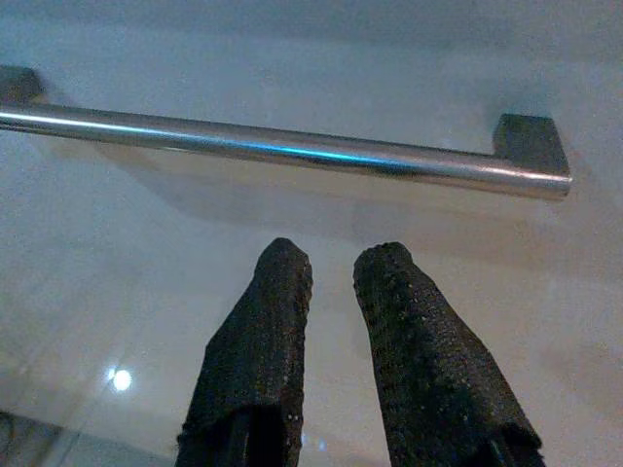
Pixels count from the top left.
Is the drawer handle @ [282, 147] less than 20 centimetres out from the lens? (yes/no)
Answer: Yes.
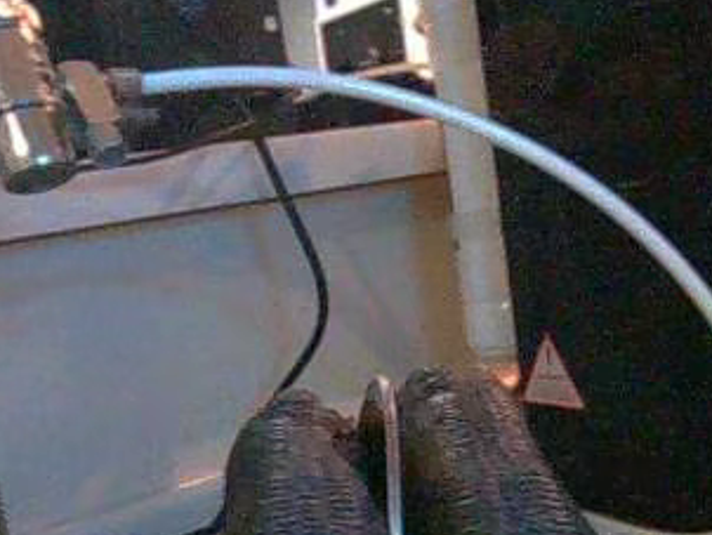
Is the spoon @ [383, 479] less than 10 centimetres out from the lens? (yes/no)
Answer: Yes.
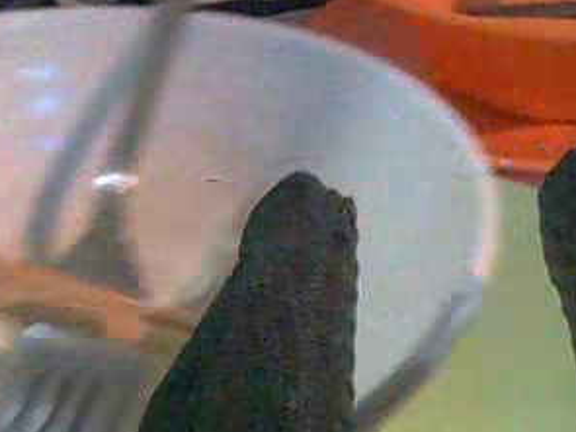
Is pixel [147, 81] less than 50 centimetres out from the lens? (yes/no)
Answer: Yes.
